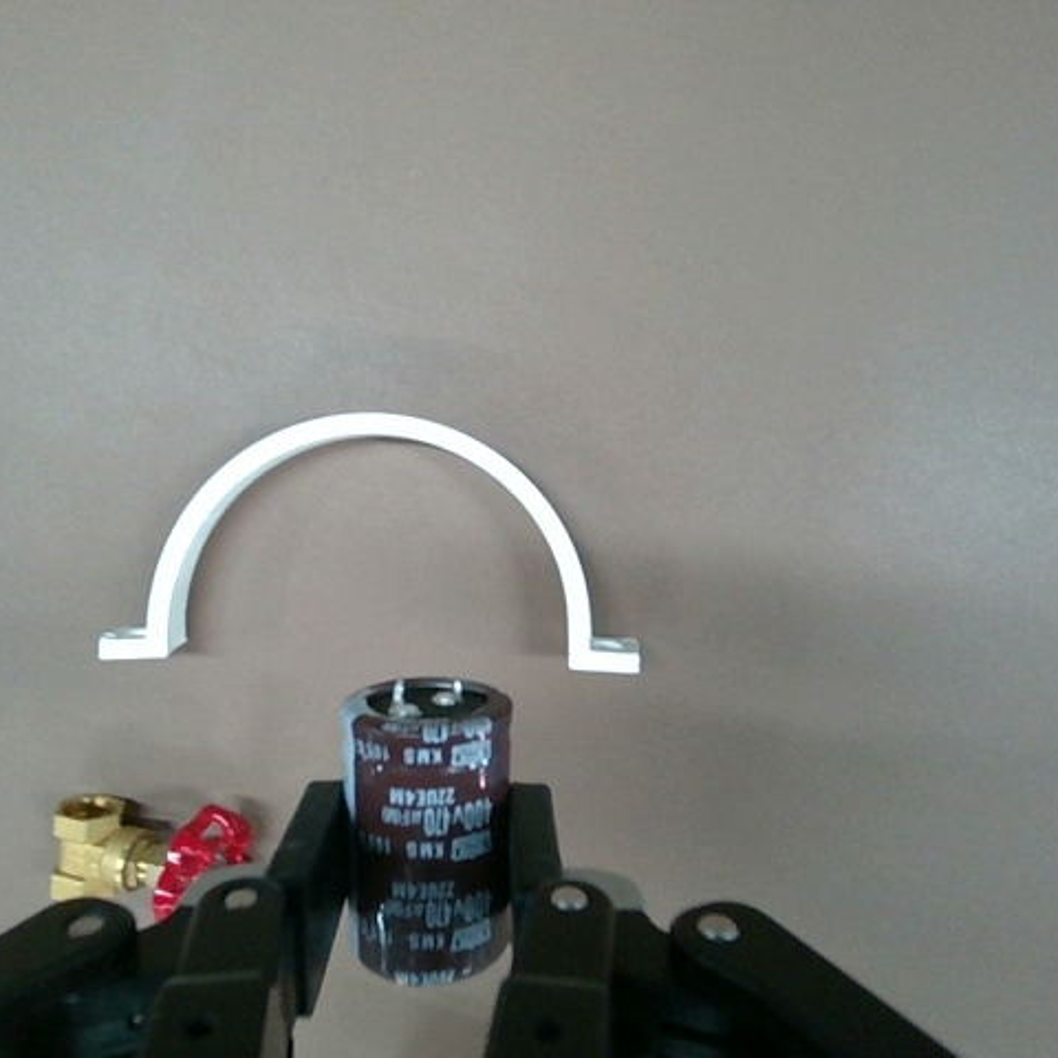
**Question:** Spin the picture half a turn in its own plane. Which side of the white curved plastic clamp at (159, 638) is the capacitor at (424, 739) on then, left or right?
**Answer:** left

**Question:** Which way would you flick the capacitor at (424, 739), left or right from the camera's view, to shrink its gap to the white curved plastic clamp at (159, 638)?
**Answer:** left

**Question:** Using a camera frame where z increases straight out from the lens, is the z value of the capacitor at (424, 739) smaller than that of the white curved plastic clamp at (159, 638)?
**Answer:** yes

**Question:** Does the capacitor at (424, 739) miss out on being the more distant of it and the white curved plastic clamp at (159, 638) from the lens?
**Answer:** yes

